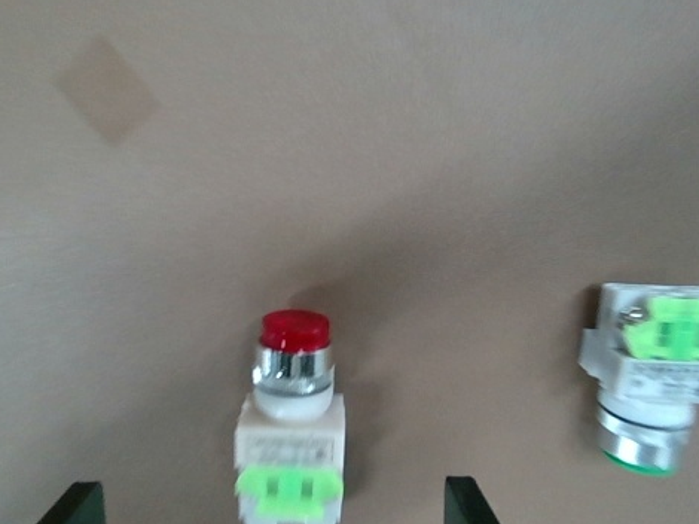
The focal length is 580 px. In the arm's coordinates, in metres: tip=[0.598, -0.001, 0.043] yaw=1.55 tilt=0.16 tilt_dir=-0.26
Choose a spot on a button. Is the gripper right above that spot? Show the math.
Button: pixel (293, 423)
Going straight down, the gripper lands at: (286, 440)
Gap right in the image: about 0.003 m
Gap up in the image: about 0.005 m
Image right, in the arm's axes = (cos(yaw), sin(yaw)) = (cos(1.55), sin(1.55)) = (0.021, 1.000)
Image up, in the arm's axes = (-sin(yaw), cos(yaw)) = (-1.000, 0.021)
Move = gap right * image right + gap up * image up = 0.003 * (0.021, 1.000) + 0.005 * (-1.000, 0.021) = (-0.005, 0.003) m
New position = tip + move = (0.598, -0.001) + (-0.005, 0.003) = (0.593, 0.002) m
Distance to move = sqrt((-0.005)^2 + 0.003^2) = 0.006 m
Lined up (within 0.02 m)? 0.006 < 0.02, so yes
